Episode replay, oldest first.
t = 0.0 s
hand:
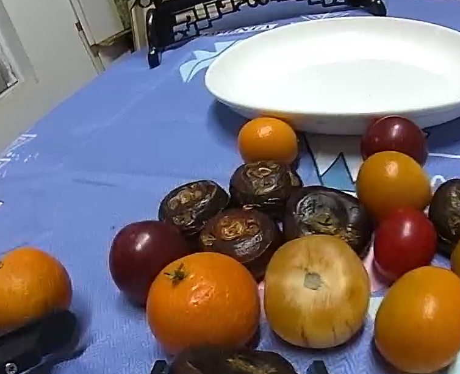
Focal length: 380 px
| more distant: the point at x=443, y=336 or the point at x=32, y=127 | the point at x=32, y=127 |
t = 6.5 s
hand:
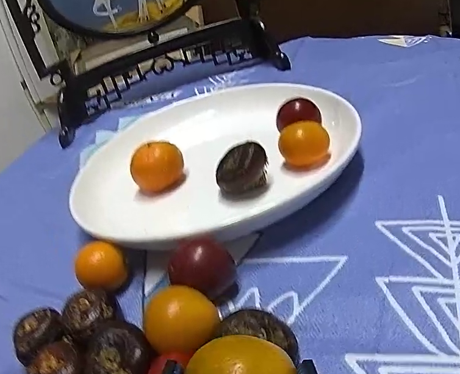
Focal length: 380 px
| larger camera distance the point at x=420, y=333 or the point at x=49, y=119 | the point at x=49, y=119 |
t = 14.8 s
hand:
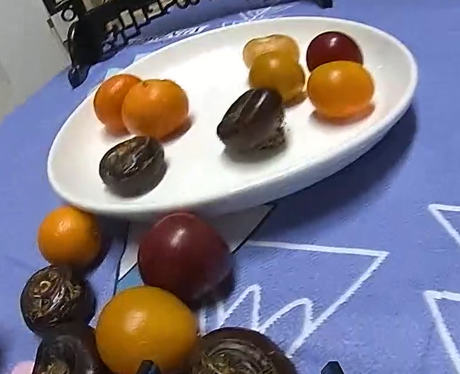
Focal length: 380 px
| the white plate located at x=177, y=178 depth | 22.4 centimeters |
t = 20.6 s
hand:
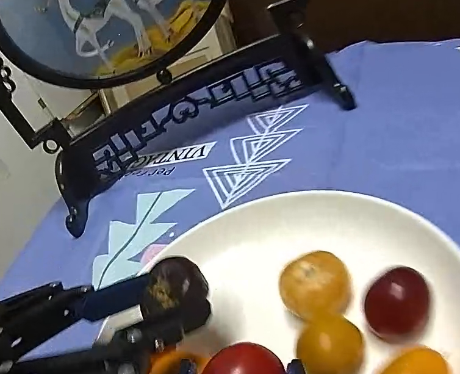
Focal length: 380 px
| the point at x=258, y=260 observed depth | 27.3 centimeters |
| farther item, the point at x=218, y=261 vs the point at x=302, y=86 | the point at x=302, y=86 |
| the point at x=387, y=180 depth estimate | 30.5 centimeters |
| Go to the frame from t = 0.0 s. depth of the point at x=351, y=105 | 28.0 centimeters |
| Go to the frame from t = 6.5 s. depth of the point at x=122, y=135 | 40.5 centimeters |
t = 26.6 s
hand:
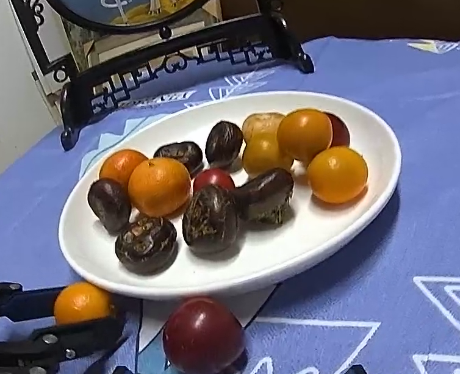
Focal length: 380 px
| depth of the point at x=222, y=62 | 60.6 centimeters |
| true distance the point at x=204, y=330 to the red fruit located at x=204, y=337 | 0.3 centimeters |
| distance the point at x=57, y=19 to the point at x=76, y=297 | 166.4 centimeters |
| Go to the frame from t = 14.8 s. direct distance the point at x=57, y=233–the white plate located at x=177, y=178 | 7.7 centimeters |
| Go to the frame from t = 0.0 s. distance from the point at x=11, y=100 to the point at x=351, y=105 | 135.3 centimeters |
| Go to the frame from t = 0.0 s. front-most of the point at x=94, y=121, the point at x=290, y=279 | the point at x=290, y=279 |
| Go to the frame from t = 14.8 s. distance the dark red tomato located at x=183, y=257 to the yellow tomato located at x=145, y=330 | 3.3 centimeters |
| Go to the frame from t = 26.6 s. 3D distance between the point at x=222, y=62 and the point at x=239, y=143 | 35.0 centimeters |
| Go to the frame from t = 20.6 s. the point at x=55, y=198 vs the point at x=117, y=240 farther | the point at x=55, y=198 |
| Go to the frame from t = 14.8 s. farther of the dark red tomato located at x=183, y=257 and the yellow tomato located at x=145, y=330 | the dark red tomato |
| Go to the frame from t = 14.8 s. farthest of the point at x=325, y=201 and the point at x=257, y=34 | the point at x=257, y=34 |
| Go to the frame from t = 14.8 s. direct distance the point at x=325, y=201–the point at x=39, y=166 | 27.8 centimeters |
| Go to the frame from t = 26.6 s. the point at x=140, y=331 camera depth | 20.4 centimeters |
